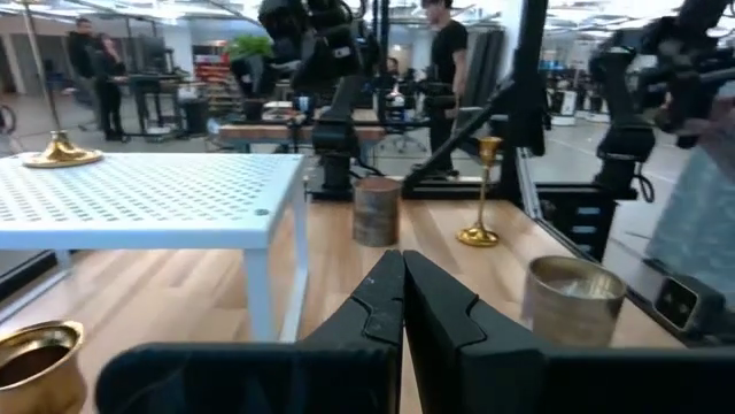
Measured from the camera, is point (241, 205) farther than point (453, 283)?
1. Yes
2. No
1
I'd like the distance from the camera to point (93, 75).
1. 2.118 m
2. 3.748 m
2
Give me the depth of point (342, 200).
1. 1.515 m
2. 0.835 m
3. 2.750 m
2
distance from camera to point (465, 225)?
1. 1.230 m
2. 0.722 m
2
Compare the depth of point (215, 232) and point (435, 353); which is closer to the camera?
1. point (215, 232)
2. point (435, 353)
2
